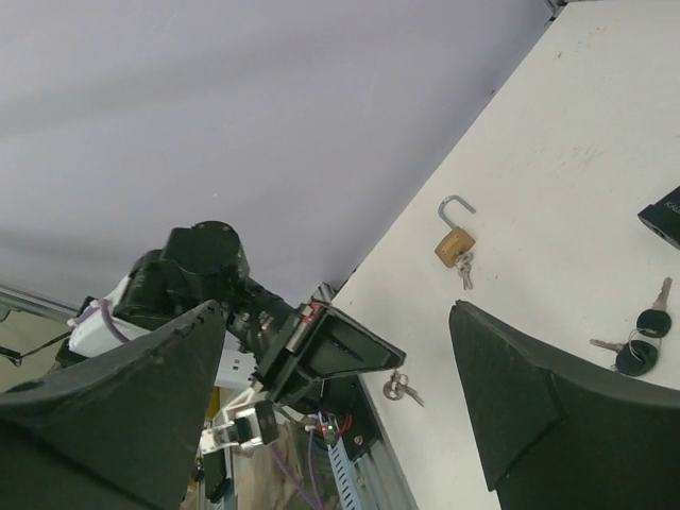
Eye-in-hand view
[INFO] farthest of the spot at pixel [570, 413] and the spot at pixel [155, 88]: the spot at pixel [155, 88]
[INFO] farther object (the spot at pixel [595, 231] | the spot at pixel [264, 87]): the spot at pixel [264, 87]
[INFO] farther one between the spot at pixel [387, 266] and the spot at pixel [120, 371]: the spot at pixel [387, 266]
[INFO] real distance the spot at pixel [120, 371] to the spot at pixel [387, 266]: 71.5 cm
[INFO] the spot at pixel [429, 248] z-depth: 70.9 cm
